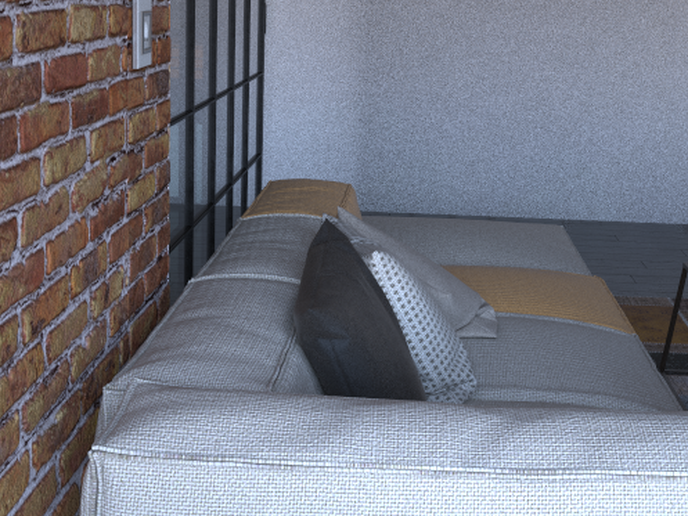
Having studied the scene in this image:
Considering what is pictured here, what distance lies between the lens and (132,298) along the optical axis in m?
2.36

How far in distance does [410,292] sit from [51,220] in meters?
0.87

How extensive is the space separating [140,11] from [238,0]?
2.72 meters

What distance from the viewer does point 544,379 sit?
2664 millimetres

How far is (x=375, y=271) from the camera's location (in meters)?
2.43

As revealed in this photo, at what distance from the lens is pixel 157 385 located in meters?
1.82

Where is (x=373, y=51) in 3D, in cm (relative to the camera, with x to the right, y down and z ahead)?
(16, -111, 661)

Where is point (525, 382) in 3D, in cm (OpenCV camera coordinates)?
(39, 27, 265)

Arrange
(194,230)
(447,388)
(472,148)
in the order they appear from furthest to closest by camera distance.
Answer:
(472,148) > (194,230) > (447,388)

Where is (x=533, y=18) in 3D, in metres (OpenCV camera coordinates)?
(1.02, -1.29, 6.51)

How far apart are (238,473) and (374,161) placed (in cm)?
520

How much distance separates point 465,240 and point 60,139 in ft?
8.07

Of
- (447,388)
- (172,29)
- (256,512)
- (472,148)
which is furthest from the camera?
(472,148)

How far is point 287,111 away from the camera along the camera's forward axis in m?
6.71

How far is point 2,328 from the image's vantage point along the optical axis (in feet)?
5.35

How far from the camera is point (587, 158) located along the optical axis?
6.66m

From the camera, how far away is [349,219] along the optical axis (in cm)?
310

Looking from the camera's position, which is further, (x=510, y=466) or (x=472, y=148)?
(x=472, y=148)

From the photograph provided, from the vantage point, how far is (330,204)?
136 inches

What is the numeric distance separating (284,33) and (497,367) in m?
4.21

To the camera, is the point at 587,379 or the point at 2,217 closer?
the point at 2,217

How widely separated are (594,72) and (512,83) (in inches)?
17.7

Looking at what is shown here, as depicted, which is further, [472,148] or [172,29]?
[472,148]
